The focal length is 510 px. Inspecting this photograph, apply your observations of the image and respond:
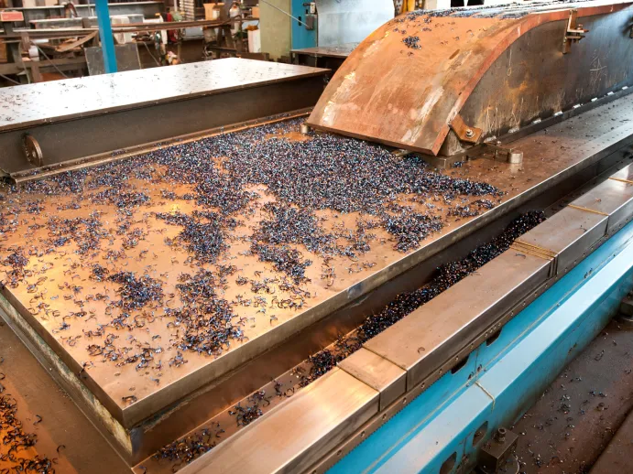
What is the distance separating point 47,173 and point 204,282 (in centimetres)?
113

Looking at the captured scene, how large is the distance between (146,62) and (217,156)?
21.2 ft

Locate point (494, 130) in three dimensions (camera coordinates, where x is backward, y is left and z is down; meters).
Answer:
(-2.18, -0.74, -0.45)

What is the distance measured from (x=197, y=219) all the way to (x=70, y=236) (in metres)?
0.37

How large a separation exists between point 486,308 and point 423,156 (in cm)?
96

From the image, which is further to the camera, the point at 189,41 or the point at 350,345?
the point at 189,41

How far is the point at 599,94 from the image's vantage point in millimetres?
2810

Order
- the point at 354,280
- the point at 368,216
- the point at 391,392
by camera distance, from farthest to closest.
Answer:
the point at 368,216, the point at 354,280, the point at 391,392

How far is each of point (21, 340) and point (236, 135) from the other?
1355 mm

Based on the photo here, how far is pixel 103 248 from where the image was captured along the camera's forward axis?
1.39m

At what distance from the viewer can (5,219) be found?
5.12 ft

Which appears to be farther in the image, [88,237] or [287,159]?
[287,159]

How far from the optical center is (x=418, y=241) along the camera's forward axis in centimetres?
143

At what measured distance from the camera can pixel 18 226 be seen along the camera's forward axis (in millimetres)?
1509

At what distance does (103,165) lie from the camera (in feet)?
6.76

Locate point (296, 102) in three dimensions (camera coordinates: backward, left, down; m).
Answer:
(-2.90, 0.12, -0.77)

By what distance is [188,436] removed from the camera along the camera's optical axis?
3.41ft

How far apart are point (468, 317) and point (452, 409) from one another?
0.91 ft

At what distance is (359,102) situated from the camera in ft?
7.31

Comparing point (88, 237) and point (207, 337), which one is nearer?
point (207, 337)

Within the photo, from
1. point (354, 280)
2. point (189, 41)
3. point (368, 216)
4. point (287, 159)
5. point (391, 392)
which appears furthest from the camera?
point (189, 41)

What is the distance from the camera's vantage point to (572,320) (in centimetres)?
172

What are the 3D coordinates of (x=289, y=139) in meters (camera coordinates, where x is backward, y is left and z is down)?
(-2.30, 0.12, -0.44)
